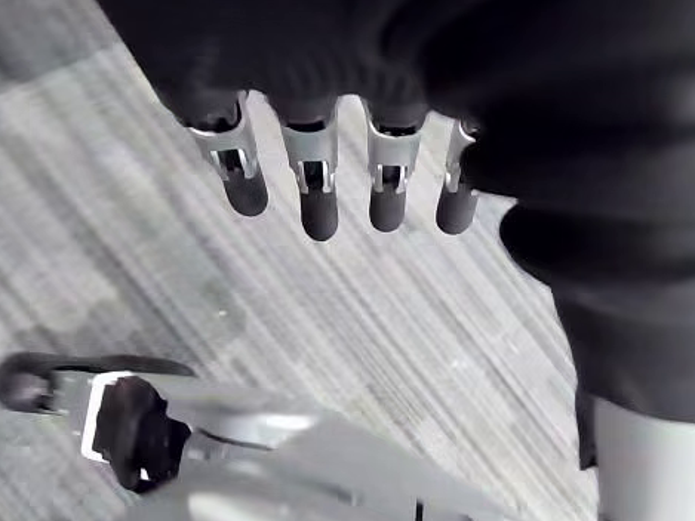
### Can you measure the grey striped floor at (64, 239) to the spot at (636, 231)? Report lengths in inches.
25.4 inches

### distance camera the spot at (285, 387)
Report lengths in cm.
59.2 centimeters

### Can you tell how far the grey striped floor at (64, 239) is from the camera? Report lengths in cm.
58.2 centimeters

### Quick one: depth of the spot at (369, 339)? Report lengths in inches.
24.5 inches

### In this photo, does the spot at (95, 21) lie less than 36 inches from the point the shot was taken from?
yes

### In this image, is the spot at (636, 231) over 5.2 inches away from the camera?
no

